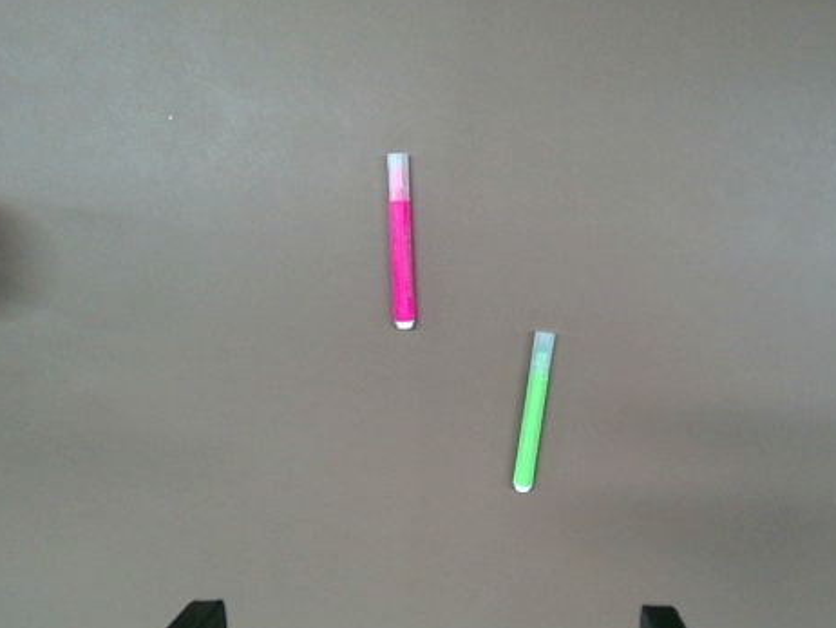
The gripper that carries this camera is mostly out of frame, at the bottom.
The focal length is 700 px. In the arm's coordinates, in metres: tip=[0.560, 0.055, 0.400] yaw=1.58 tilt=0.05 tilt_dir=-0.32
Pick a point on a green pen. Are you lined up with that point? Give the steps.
Green pen: at (545, 339)
Spot straight below the gripper: (476, 363)
Error right in the picture ≈ 0.055 m
Error up in the picture ≈ 0.018 m
Picture right, in the arm's axes = (cos(yaw), sin(yaw)) = (cos(1.58), sin(1.58)) = (-0.009, 1.000)
Picture up, in the arm's axes = (-sin(yaw), cos(yaw)) = (-1.000, -0.009)
Move = error right × picture right + error up × picture up = 0.055 × (-0.009, 1.000) + 0.018 × (-1.000, -0.009) = (-0.018, 0.055) m
Target = tip + move = (0.560, 0.055) + (-0.018, 0.055) = (0.542, 0.110) m
Length of the move = √((-0.018)² + 0.055²) = 0.058 m
Lined up (within 0.02 m)? 0.058 ≥ 0.02, so no
